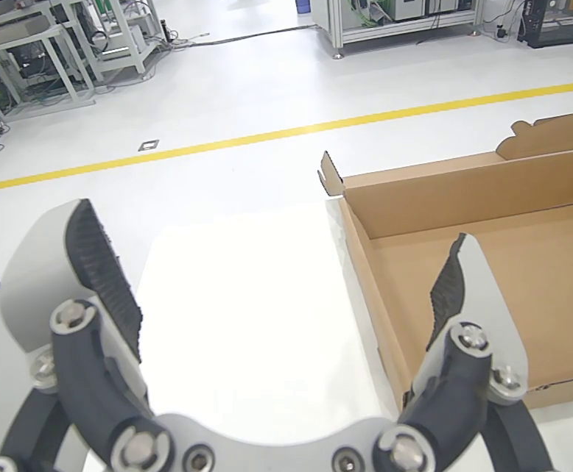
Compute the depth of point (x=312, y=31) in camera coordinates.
335.9 cm.

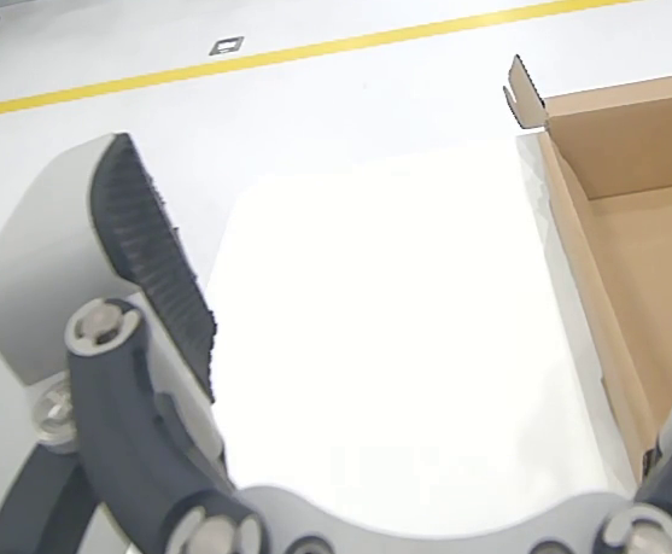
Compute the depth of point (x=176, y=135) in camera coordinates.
190.2 cm.

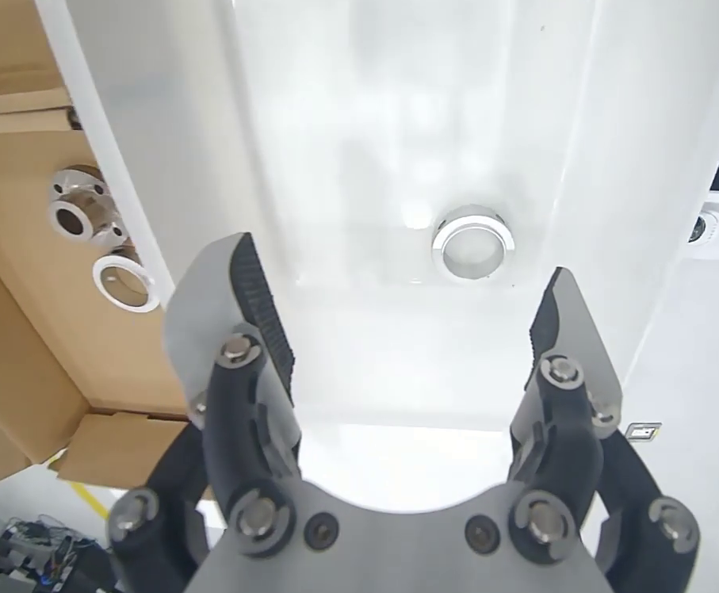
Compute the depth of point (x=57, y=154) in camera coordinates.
23.5 cm.

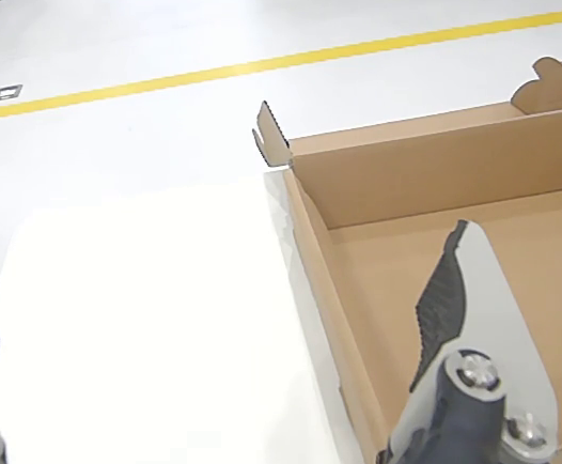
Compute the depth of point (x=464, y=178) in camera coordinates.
42.7 cm.

